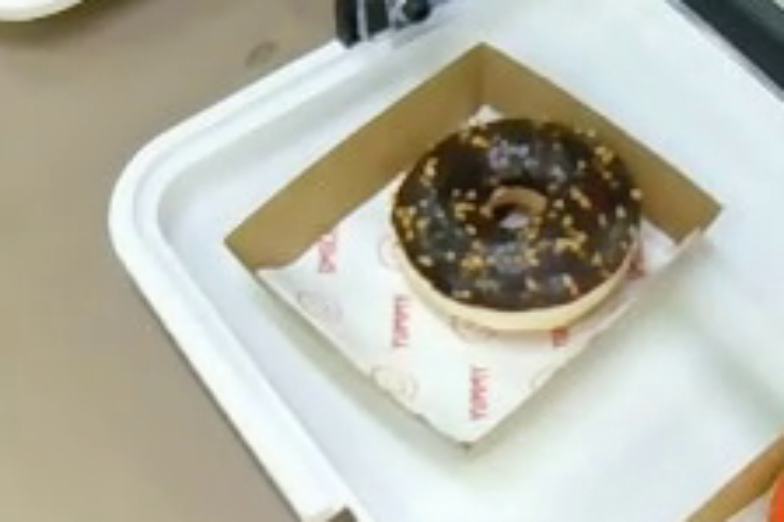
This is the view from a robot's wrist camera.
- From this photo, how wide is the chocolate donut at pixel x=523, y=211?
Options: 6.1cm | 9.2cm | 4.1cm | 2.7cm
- 9.2cm
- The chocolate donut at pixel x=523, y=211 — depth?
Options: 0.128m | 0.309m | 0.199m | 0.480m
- 0.480m
